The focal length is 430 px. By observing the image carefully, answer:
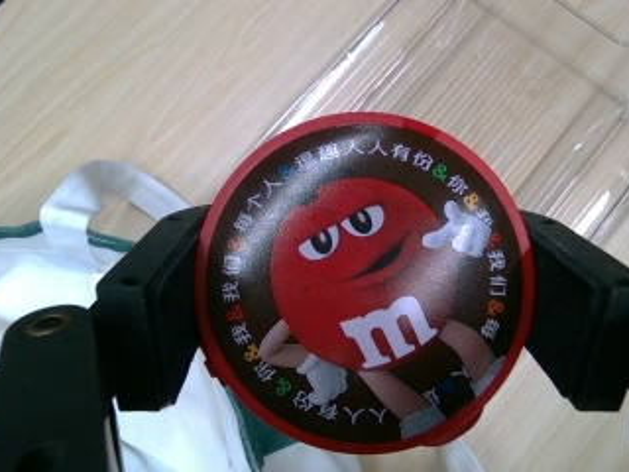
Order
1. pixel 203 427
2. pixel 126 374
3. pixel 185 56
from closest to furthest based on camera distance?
pixel 126 374
pixel 203 427
pixel 185 56

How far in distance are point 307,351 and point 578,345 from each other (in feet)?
0.148

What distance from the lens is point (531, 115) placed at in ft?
0.965

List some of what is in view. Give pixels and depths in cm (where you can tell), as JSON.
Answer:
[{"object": "clear plastic tray", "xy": [543, 109]}, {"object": "white tote bag", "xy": [18, 286], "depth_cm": 24.9}, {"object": "round red candy tin", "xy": [364, 282], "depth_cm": 7.2}]

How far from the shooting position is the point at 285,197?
0.075m

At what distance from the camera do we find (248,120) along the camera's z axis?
30.6 cm

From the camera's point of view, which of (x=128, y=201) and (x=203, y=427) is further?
(x=128, y=201)

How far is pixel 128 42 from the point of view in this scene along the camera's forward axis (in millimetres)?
322

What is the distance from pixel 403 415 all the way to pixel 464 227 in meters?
0.034

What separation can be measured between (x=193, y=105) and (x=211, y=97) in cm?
1.4

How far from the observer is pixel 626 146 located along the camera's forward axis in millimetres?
287

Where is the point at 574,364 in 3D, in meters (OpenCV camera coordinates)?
(0.044, 0.022, 0.070)

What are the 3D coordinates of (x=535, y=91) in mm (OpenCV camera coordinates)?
(157, -103, 297)

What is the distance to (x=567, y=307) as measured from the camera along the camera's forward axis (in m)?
0.072

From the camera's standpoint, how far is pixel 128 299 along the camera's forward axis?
6.4 cm

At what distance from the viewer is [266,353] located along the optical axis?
7.3 cm

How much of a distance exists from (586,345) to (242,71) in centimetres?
29.7

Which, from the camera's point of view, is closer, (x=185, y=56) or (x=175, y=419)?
(x=175, y=419)
